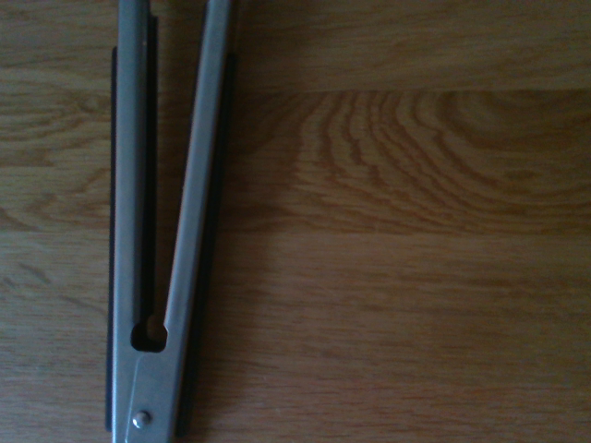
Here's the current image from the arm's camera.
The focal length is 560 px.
How far does the spot at 396,61 lie from the point of view of this shot?
A) 1.620 m
B) 0.820 m
C) 0.210 m
D) 0.415 m
Answer:
C) 0.210 m
Distance of the spot at 517,302 from the lens?
A) 0.430 m
B) 0.100 m
C) 0.207 m
Answer:
C) 0.207 m
please estimate depth for the spot at 290,347
A) 0.632 m
B) 0.211 m
C) 0.365 m
D) 0.122 m
Answer:
B) 0.211 m
What is the direct line distance between the spot at 290,347 and the spot at 491,320?
A) 0.075 m
B) 0.138 m
C) 0.253 m
D) 0.465 m
Answer:
A) 0.075 m
